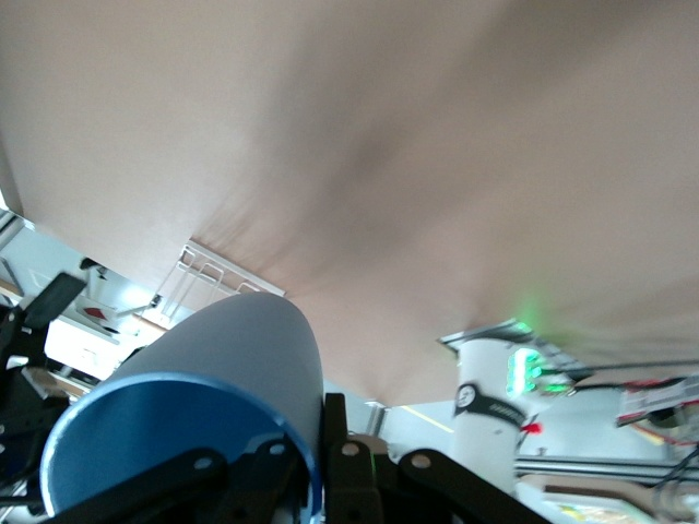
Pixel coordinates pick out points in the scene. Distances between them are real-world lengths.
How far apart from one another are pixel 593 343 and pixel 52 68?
925 mm

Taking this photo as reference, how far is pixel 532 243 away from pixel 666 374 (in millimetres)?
400

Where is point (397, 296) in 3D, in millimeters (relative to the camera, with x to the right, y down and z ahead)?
(83, 61, 788)

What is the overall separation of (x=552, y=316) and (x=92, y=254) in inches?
44.13

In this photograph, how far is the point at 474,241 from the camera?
594mm

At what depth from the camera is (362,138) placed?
1.656ft

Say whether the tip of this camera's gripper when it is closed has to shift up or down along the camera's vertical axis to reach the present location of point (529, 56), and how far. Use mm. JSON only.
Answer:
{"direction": "up", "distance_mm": 242}

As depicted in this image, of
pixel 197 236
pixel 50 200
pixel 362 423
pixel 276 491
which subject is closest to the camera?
pixel 276 491

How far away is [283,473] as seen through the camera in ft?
0.349

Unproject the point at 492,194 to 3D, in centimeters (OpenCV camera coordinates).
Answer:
(17.0, -8.4, 51.3)

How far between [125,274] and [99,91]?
2.305 feet

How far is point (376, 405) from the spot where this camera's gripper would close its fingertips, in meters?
1.342

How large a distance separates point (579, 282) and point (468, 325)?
0.246m

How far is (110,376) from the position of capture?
11.2 centimetres

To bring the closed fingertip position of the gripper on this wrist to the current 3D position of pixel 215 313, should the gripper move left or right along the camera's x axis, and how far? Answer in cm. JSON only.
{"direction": "left", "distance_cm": 3.9}

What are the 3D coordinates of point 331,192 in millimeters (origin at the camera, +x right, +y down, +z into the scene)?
(-30, -102, 607)

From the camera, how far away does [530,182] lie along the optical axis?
48.0 centimetres

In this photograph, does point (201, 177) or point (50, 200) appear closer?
point (201, 177)

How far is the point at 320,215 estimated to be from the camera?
66.0 cm

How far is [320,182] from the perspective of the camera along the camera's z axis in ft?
1.955

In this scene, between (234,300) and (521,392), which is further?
(521,392)

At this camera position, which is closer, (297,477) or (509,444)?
(297,477)

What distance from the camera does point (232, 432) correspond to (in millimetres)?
183

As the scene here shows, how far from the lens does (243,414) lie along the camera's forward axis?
0.628 feet

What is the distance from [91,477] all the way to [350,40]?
1.331 feet

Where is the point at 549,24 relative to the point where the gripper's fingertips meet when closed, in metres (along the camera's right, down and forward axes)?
(0.173, -0.256, 0.179)

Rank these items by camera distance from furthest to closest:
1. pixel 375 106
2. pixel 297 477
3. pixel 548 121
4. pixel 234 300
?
pixel 375 106, pixel 548 121, pixel 234 300, pixel 297 477
